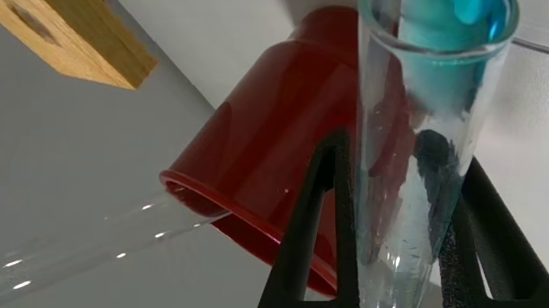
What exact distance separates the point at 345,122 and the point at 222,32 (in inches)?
5.40

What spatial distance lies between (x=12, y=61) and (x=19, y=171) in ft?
0.218

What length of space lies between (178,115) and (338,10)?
228 mm

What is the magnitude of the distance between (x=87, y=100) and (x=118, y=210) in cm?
8.5

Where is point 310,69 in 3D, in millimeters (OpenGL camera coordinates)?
(13, 29, -176)

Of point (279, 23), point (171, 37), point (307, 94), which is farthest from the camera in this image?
point (171, 37)

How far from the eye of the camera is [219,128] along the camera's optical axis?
0.176 meters

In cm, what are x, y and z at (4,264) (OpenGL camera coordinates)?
(-16.8, -7.0, -34.2)

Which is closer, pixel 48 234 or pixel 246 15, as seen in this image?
pixel 246 15

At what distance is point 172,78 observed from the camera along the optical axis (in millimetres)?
385

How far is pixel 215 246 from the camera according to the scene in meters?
0.460

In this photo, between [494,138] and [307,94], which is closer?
[307,94]

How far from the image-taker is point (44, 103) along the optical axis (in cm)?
33.2

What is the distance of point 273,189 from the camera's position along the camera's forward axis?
0.515 feet

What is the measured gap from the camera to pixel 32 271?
1.163 feet

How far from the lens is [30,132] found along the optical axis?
33.2 cm

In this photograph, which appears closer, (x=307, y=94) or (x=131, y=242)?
(x=307, y=94)

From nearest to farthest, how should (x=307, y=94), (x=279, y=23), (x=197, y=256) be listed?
(x=307, y=94)
(x=279, y=23)
(x=197, y=256)

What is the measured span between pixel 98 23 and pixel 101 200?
29.1 cm

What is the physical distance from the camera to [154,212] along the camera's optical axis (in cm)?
40.7

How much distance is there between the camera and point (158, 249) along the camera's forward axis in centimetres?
41.9

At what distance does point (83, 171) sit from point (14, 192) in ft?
0.138

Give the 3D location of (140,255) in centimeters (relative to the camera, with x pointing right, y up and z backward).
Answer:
(-10.2, -7.9, -40.9)
